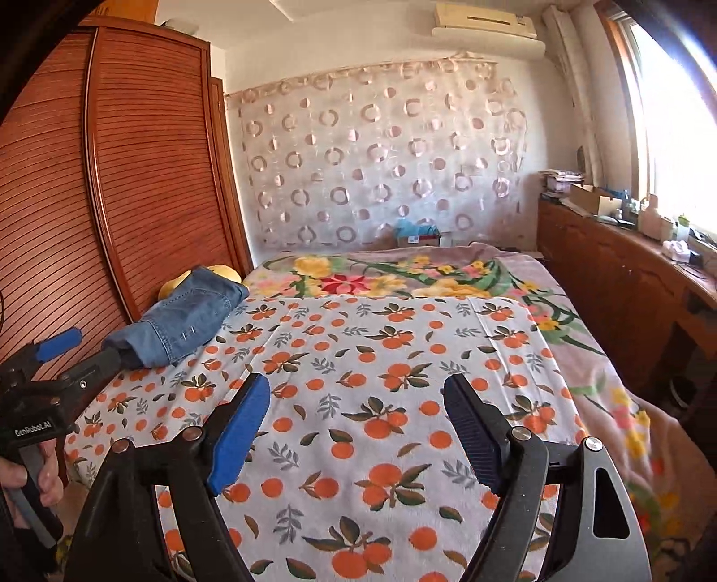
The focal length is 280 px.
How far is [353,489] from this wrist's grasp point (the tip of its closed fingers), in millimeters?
182

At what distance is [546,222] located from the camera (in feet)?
5.62

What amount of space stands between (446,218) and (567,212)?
1031 mm

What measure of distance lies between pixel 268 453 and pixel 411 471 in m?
0.16

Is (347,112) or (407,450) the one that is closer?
(407,450)

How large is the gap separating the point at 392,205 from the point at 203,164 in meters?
1.56

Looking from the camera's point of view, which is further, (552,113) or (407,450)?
(552,113)

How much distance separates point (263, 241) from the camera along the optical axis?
8.231 feet

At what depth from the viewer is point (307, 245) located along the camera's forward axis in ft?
8.09

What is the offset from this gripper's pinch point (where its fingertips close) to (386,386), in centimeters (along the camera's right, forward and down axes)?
(4.1, 23.4, 7.3)

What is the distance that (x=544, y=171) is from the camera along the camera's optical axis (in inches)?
64.11

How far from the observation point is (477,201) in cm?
204.4

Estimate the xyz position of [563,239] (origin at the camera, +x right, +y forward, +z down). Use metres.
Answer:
(1.458, 1.498, -0.460)

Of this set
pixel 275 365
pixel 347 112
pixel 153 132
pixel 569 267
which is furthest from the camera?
pixel 347 112

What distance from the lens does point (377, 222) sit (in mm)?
2281

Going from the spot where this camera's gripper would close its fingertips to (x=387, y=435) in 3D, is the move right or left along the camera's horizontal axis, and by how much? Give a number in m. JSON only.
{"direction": "right", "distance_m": 0.036}

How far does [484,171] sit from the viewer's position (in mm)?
1908

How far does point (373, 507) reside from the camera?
214 mm

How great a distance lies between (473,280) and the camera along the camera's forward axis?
1.15 metres

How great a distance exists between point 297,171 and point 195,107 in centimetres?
130.0

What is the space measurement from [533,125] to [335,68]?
68.10 inches

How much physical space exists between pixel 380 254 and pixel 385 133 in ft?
3.79

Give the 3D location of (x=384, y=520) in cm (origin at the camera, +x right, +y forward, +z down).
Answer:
(2.7, 20.0, 20.0)

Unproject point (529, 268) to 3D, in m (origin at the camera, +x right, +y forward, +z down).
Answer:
(0.878, 1.196, -0.183)

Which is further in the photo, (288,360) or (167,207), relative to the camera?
(167,207)

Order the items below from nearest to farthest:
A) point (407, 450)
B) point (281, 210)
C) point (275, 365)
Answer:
point (407, 450) → point (275, 365) → point (281, 210)

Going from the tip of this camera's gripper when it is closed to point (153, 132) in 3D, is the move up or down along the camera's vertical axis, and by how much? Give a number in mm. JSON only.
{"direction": "up", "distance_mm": 694}
